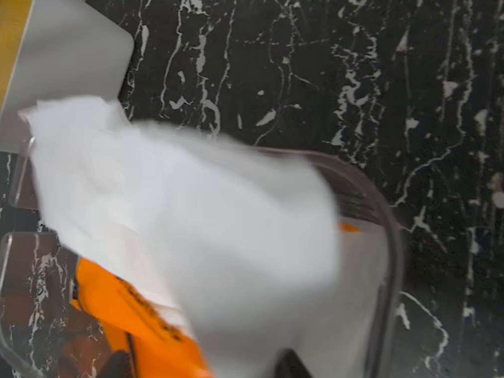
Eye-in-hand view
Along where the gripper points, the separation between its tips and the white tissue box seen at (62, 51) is 0.209 m.
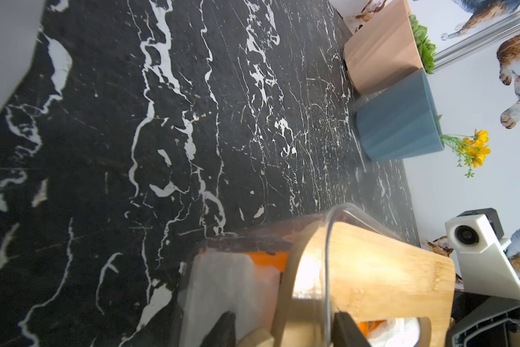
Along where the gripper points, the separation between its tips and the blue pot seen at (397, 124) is 0.324 m.
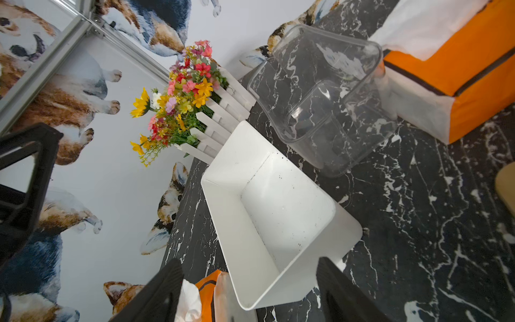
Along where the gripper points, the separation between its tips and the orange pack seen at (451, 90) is 0.103 m.
